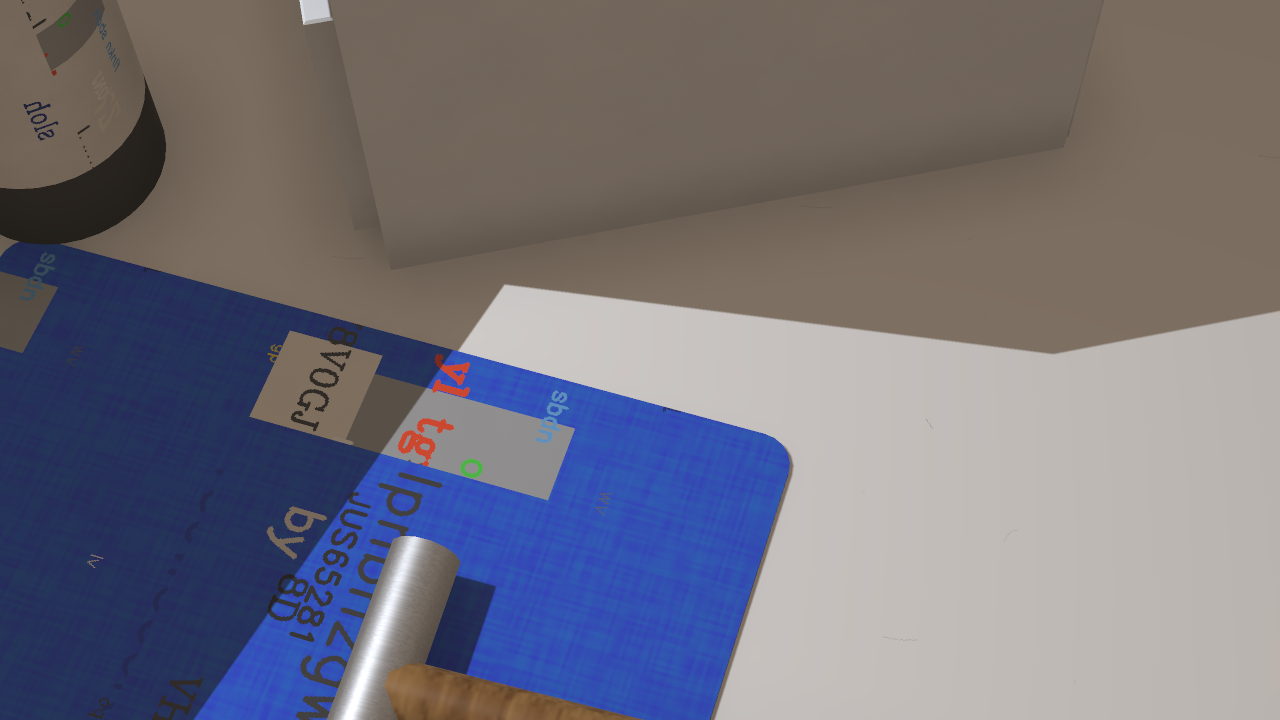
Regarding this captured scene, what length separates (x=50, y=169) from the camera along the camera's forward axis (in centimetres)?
81.8

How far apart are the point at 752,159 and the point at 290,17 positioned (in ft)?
0.75

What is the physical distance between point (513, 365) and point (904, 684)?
0.658 feet

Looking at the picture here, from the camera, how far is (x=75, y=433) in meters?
0.81

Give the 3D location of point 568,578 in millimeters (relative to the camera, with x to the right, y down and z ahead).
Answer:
(-27, 82, 778)

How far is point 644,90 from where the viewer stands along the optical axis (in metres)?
0.78

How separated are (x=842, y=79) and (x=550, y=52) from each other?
4.79 inches

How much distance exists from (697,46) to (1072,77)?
166 mm

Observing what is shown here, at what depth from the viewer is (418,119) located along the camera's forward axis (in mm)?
771

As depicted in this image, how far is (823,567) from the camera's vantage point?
780 mm

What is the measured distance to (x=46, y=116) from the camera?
792 mm

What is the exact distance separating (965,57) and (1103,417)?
15.0 cm

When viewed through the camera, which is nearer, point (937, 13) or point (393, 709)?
point (393, 709)

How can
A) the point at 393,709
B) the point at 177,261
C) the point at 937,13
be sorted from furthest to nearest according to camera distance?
the point at 177,261, the point at 937,13, the point at 393,709

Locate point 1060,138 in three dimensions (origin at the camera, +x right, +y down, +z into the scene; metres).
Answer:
(0.176, -0.093, 0.870)

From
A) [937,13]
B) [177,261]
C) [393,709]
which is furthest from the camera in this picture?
[177,261]

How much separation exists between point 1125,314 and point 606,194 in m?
0.21

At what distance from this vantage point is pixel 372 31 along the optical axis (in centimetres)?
72.4

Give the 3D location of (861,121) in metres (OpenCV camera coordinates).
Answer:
(0.089, -0.095, 0.830)

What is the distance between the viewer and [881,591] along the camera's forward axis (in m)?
0.78

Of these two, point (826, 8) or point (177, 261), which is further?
point (177, 261)

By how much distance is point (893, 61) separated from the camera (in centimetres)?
80.1
